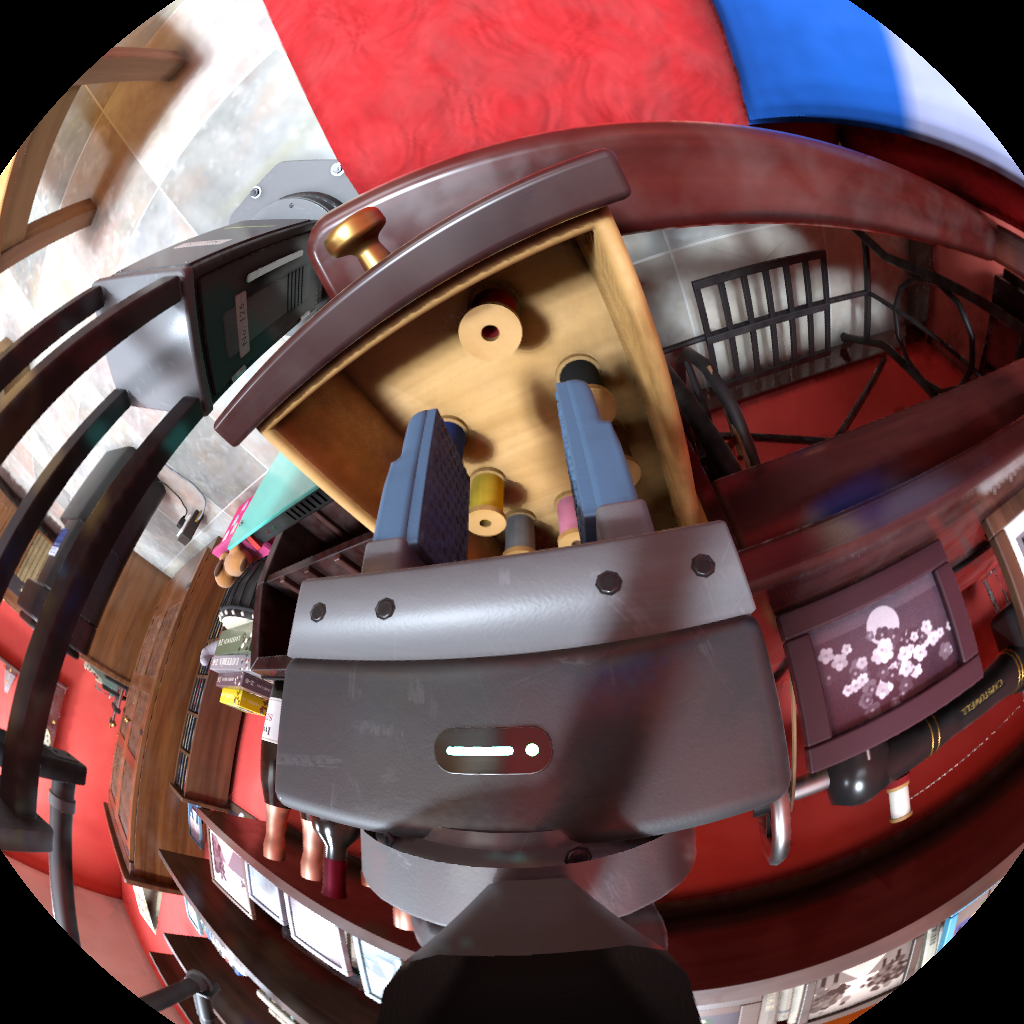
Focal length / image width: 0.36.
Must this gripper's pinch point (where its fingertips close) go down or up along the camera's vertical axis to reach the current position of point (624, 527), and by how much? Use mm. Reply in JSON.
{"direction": "down", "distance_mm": 30}

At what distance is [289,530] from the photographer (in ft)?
2.40

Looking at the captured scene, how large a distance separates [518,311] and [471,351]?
0.04m

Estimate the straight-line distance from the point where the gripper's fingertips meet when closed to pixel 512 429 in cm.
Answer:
10.7

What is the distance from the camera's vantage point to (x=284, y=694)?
61 millimetres

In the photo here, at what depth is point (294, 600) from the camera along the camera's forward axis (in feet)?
2.24

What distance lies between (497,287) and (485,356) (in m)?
0.04

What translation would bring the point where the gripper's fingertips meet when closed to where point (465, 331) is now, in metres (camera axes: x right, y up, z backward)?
(-0.018, 0.050, -0.015)

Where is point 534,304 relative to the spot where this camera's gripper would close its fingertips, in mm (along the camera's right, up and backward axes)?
(13, 80, -41)

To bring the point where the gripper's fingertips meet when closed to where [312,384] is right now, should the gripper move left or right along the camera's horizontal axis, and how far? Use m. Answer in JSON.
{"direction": "left", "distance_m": 0.075}

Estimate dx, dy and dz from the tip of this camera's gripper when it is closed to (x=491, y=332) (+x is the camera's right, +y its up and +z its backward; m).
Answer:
(-0.008, 0.055, -0.026)

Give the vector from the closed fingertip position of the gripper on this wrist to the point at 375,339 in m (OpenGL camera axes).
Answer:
(-0.045, 0.032, 0.018)

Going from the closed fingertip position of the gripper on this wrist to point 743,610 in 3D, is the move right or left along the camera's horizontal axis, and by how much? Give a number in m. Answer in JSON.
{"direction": "right", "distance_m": 0.041}

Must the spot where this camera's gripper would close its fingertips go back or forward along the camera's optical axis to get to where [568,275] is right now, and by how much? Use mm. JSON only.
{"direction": "forward", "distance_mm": 28}

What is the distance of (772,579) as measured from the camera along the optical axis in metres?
0.15

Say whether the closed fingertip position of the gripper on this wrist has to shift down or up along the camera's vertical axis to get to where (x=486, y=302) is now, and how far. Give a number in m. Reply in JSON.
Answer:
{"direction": "up", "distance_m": 0.060}

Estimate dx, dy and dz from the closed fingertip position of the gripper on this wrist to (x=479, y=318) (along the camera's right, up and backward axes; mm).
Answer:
(-12, 54, -10)

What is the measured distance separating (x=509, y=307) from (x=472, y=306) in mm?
22

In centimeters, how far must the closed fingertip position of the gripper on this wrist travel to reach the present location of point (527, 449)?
11.7

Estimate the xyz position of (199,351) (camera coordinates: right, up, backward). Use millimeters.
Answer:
(-309, 159, -248)
